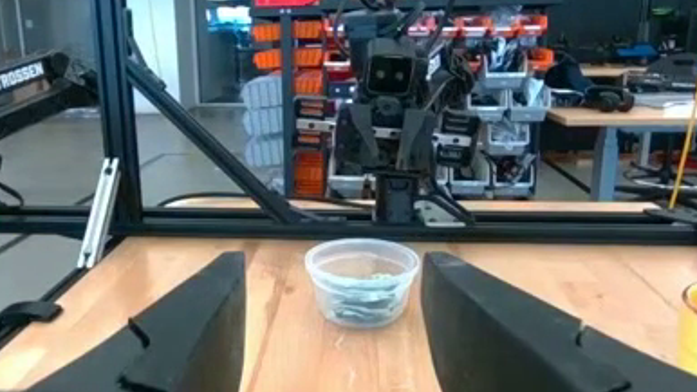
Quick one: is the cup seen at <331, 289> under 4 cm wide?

Nope

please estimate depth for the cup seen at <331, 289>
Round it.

50 cm

